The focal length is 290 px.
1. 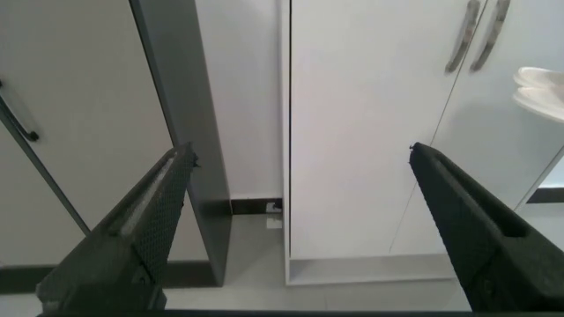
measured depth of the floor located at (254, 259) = 90.1 cm.
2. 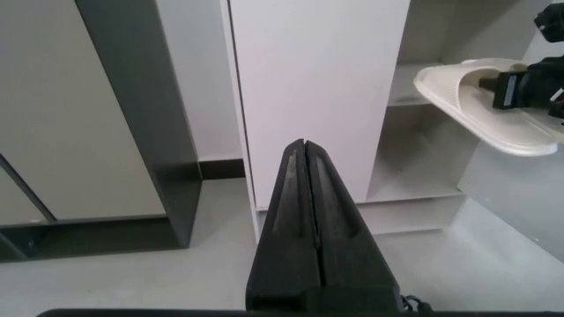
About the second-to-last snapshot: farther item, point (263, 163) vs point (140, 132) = Point (263, 163).
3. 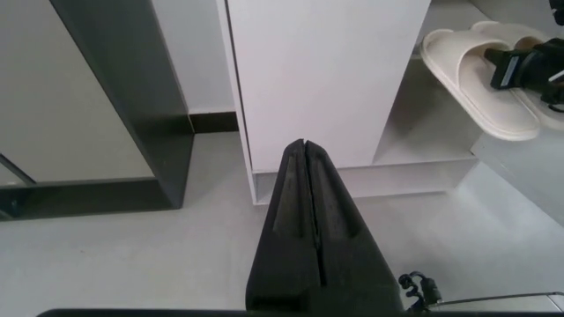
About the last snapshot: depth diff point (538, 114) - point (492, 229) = -35.7 cm.
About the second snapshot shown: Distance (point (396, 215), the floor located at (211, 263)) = 51.3 cm.
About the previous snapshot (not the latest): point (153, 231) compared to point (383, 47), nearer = Point (383, 47).
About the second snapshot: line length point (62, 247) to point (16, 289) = 12.5 cm.
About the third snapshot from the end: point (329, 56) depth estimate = 40.2 cm.
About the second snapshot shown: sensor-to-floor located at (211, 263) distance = 73.2 cm.
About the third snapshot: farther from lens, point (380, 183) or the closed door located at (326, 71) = Point (380, 183).
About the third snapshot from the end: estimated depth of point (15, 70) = 40.7 cm.
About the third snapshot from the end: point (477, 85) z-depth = 43.7 cm.
